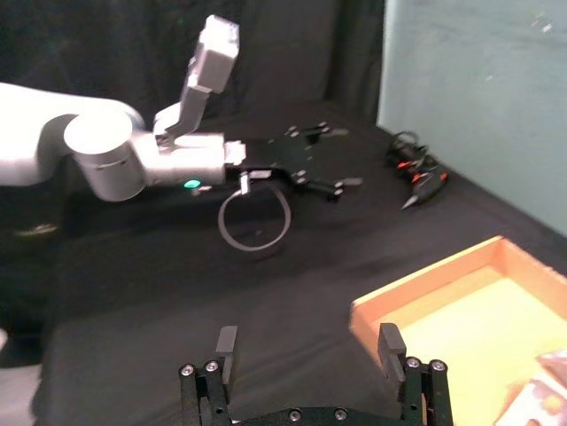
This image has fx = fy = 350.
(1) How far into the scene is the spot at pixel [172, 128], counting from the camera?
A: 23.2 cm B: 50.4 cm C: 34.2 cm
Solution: C: 34.2 cm
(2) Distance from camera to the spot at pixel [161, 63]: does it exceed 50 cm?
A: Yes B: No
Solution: A: Yes
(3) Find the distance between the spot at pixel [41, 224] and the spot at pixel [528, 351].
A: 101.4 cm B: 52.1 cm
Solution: A: 101.4 cm
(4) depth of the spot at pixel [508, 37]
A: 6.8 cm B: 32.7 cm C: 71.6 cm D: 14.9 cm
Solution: C: 71.6 cm
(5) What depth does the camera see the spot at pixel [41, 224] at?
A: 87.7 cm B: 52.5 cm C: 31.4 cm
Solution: A: 87.7 cm
